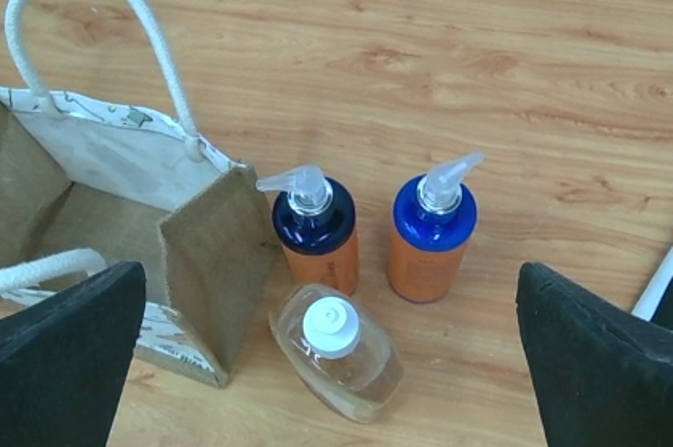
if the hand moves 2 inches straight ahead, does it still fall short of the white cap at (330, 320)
yes
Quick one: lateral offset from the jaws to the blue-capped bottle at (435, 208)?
2.2 inches to the right
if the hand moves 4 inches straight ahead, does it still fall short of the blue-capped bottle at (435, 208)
yes
